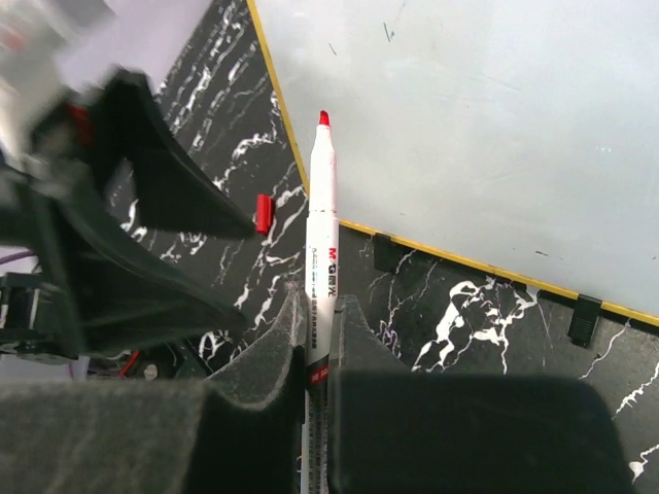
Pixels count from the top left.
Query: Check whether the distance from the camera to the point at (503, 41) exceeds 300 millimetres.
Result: no
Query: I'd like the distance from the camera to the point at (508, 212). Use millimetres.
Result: 257 millimetres
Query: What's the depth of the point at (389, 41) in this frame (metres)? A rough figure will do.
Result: 0.25 metres
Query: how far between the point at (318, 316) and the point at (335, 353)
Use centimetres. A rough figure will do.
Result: 3 centimetres
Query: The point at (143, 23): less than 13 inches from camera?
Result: no
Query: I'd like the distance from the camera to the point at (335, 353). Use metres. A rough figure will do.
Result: 0.09 metres
